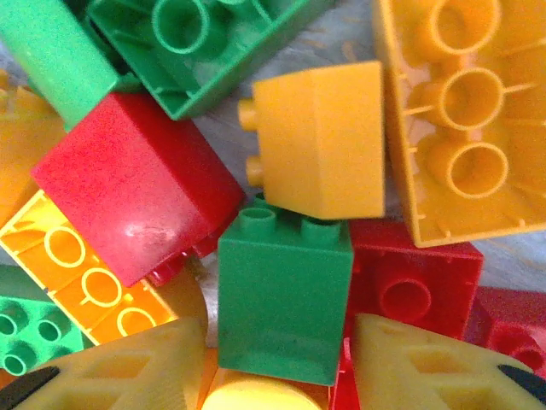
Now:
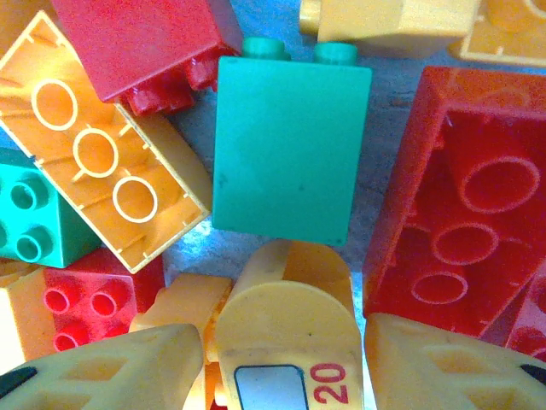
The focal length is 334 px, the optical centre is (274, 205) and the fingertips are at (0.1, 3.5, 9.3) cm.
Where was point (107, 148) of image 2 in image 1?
[112, 284]
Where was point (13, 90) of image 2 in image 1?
[27, 227]
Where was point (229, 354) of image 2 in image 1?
out of view
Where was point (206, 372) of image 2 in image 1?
out of view
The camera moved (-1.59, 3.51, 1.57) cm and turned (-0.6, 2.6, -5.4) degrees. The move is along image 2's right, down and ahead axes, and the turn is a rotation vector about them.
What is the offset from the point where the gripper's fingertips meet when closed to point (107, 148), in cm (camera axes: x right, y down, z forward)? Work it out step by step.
In image 1: (112, 284)
Lens distortion: small
Without the rotation = (112, 284) rotated by (0.6, -2.6, 5.4) degrees = (86, 266)
Shift in y = 266 - 148 = 118 px
Pixels from centre = 266 - 205 = 61 px
Depth = (focal length * move down - pixels from centre * move ahead) / shift = (334 * 3.51 - 61 * 1.57) / 118 = (1172.34 - 95.77) / 118 = 1076.57 / 118 = 9.1 cm
Right of the camera = (x - centre x) * depth / focal length = (107 - 274) * 9.1 / 334 = -4.5 cm
Down from the camera = (y - centre y) * depth / focal length = (148 - 205) * 9.1 / 334 = -1.6 cm
From the fingertips = (right, down, depth) - fingertips = (-4.5, -1.6, 9.1) - (0.1, 3.5, 9.3) = (-4.6, -5.1, -0.2) cm
Between the fingers? no
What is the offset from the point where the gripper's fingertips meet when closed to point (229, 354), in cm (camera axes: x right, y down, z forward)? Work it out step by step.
In image 1: out of view, so can't triangulate
Depth by eye ~ 8.7 cm
Right of the camera = (x - centre x) * depth / focal length = (229 - 274) * 8.7 / 334 = -1.2 cm
Down from the camera = (y - centre y) * depth / focal length = (354 - 205) * 8.7 / 334 = 3.9 cm
From the fingertips = (right, down, depth) - fingertips = (-1.2, 3.9, 8.7) - (0.1, 3.5, 9.3) = (-1.3, 0.4, -0.6) cm
Between the fingers? yes
